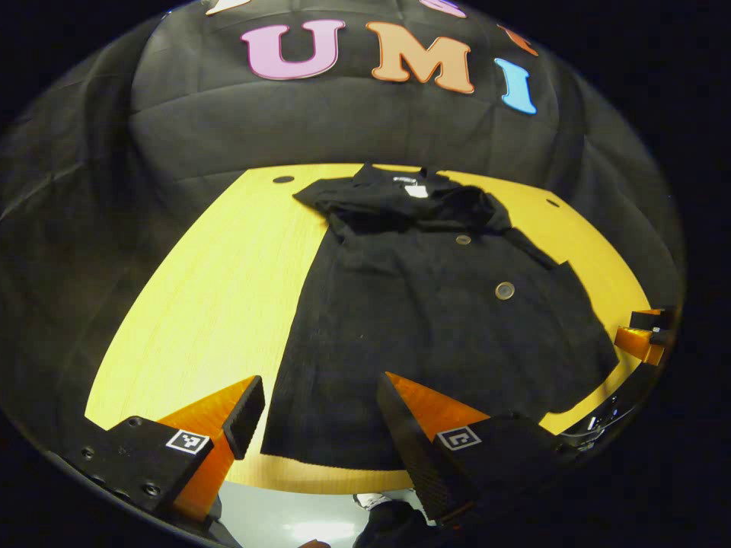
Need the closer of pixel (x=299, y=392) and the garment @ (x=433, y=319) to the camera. Pixel (x=299, y=392) is nearer the lens.
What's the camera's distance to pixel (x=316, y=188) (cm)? 43.3 centimeters, roughly.
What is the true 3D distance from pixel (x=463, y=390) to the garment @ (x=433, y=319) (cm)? It's about 8.7 centimeters.
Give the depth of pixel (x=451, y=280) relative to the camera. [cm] It's about 27.4 centimeters away.
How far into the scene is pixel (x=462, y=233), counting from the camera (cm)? I'd estimate 35.0 centimeters.
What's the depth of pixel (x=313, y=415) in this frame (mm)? Its depth is about 150 millimeters.
